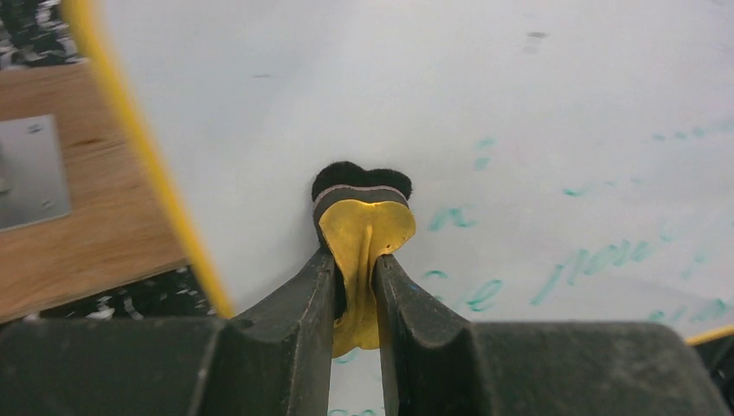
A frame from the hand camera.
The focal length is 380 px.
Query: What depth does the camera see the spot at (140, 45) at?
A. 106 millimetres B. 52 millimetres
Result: A
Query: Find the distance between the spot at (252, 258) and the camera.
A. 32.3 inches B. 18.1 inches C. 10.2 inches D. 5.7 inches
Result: D
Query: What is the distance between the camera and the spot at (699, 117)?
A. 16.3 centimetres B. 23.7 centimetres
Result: A
